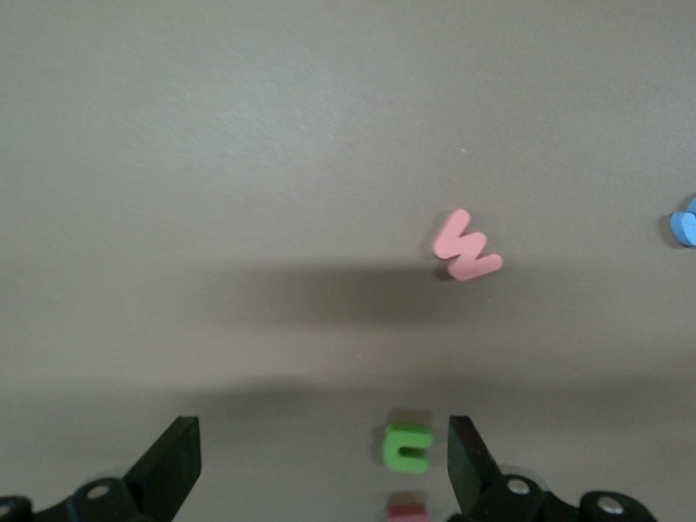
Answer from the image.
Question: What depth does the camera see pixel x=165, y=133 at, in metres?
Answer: 0.198

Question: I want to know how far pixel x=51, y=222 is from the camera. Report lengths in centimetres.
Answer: 20.3

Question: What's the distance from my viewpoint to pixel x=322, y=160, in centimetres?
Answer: 20.2

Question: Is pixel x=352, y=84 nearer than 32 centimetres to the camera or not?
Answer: Yes

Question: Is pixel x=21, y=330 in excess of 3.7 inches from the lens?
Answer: Yes

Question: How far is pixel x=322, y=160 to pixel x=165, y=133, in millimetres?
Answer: 75

